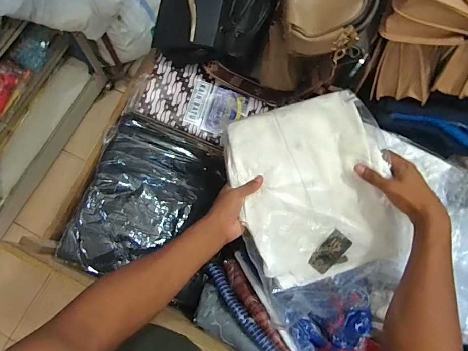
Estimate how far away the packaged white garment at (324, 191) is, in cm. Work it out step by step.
Endpoints: (289, 105), (341, 273)
Actual size ≈ 31.4 cm
Size in the image = √((341 - 289)² + (273 - 105)²) = 176 px
Focal length ≈ 330 px
Depth = focal length · actual size / size in the image = 330 · 31.4 / 176 = 58.9 cm
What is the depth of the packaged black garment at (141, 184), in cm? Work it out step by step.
Endpoints: (168, 126), (96, 274)
Actual size ≈ 34.0 cm
Size in the image = √((168 - 96)² + (274 - 126)²) = 165 px
Depth = focal length · actual size / size in the image = 330 · 34.0 / 165 = 68.0 cm
